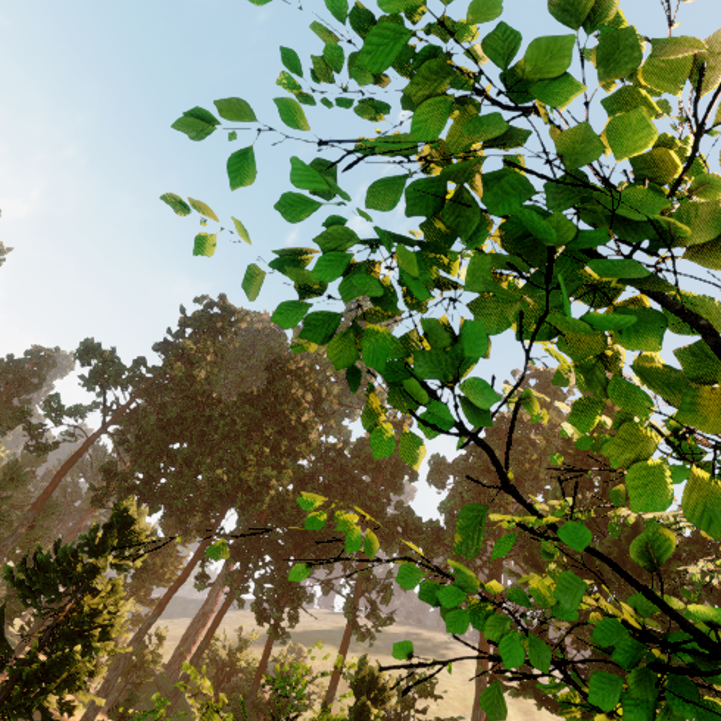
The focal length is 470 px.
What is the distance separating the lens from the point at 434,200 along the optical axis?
243cm

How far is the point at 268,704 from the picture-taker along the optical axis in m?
29.9

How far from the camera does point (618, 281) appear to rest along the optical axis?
2.64m

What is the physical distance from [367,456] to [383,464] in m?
1.76

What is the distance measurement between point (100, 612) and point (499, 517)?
48.8 feet

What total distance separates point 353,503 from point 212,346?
2408 cm

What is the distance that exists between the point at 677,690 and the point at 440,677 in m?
77.4

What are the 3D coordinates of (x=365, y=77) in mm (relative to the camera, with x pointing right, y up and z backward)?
(26, 1829, -2961)

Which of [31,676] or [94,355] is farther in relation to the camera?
[94,355]

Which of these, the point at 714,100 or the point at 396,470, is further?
the point at 396,470

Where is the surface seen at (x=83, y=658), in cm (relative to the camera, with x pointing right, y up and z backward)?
(-749, -799, -1259)

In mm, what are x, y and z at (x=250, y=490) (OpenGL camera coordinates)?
(-8308, -9692, -35258)

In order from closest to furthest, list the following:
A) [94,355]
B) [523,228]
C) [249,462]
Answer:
[523,228] < [249,462] < [94,355]

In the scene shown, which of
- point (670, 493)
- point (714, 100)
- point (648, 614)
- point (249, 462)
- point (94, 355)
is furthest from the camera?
point (94, 355)

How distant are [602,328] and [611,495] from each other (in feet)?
13.3

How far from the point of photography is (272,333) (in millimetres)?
70463

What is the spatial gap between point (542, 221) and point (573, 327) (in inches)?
31.2

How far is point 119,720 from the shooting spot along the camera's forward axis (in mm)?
26339

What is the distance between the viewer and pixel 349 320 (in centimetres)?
6776

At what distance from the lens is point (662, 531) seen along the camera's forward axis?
10.6 ft

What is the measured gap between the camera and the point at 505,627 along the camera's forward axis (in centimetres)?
354

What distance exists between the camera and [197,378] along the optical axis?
4479 cm

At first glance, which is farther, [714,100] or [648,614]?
[648,614]
